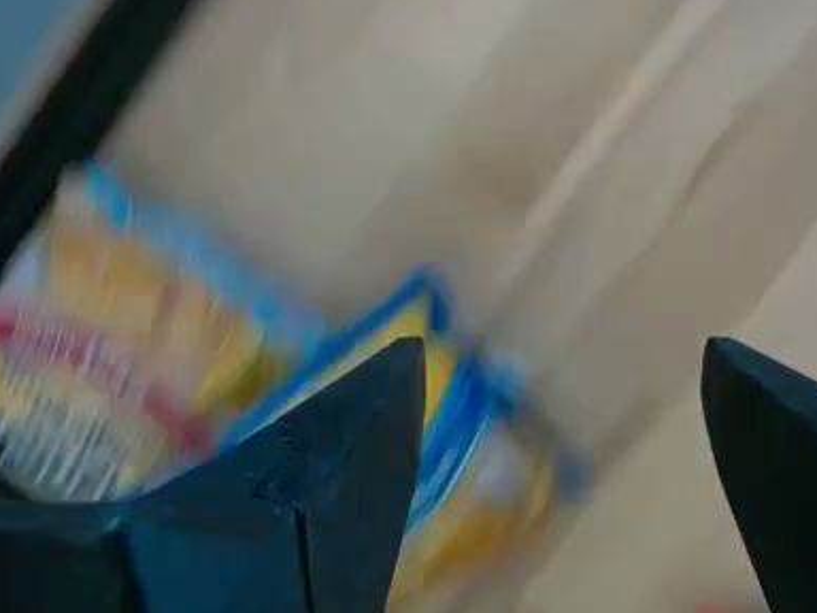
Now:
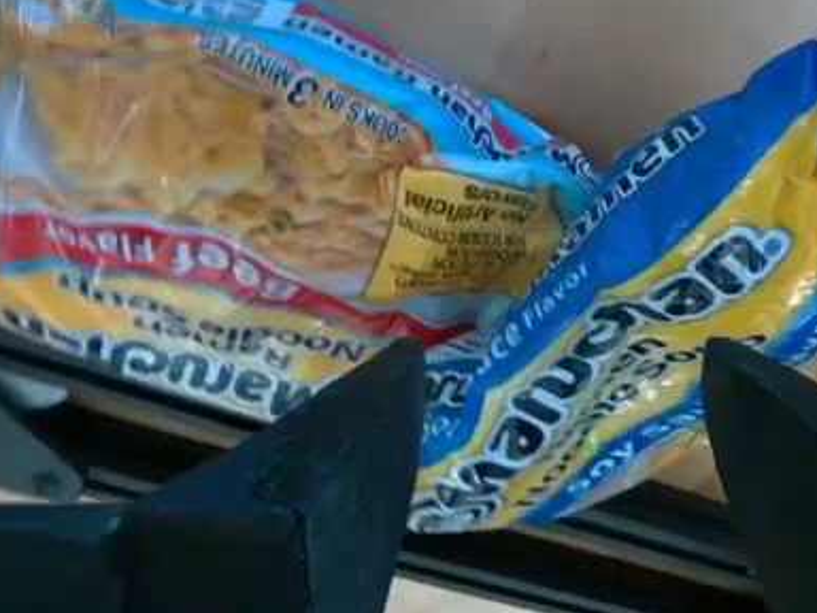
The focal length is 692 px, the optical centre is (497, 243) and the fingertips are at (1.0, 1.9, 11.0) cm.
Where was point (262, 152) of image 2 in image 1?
[156, 307]
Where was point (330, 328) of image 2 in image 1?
[159, 429]
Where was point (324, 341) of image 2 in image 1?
[152, 440]
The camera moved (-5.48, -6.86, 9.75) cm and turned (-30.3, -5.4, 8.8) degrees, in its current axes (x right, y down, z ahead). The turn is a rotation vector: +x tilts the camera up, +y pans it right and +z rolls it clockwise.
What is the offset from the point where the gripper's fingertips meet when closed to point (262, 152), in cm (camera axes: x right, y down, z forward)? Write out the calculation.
Same point in image 1: (156, 307)
Lens distortion: small
Corrected for the turn = (156, 307) rotated by (30.3, 5.4, -8.8) degrees = (197, -21)
Disparity in y = -21 - 152 = -173 px
Pixels from centre = -21 - 243 = -264 px
Depth = (focal length * move down - pixels from centre * move ahead) / disparity = (692 * (-6.86) - (-264) * 9.75) / (-173) = (-4747.12 - (-2574)) / (-173) = -2173.12 / (-173) = 12.6 cm
Right of the camera = (x - centre x) * depth / focal length = (262 - 497) * 12.6 / 692 = -4.3 cm
Down from the camera = (y - centre y) * depth / focal length = (152 - 243) * 12.6 / 692 = -1.7 cm
Offset = (right, down, depth) - fingertips = (-4.3, -1.7, 12.6) - (1.0, 1.9, 11.0) = (-5.3, -3.6, 1.6) cm
Is that point where the fingertips would close? no
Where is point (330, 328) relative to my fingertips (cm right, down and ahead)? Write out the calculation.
Same point in image 1: (159, 429)
Lens distortion: small
Corrected for the turn = (159, 429) rotated by (30.3, 5.4, -8.8) degrees = (244, 98)
Disparity in y = 98 - 328 = -230 px
Pixels from centre = 98 - 243 = -145 px
Depth = (focal length * move down - pixels from centre * move ahead) / disparity = (692 * (-6.86) - (-145) * 9.75) / (-230) = (-4747.12 - (-1413.75)) / (-230) = -3333.37 / (-230) = 14.5 cm
Right of the camera = (x - centre x) * depth / focal length = (330 - 497) * 14.5 / 692 = -3.5 cm
Down from the camera = (y - centre y) * depth / focal length = (328 - 243) * 14.5 / 692 = 1.8 cm
Offset = (right, down, depth) - fingertips = (-3.5, 1.8, 14.5) - (1.0, 1.9, 11.0) = (-4.5, -0.1, 3.5) cm
Is that point where the fingertips would close? no
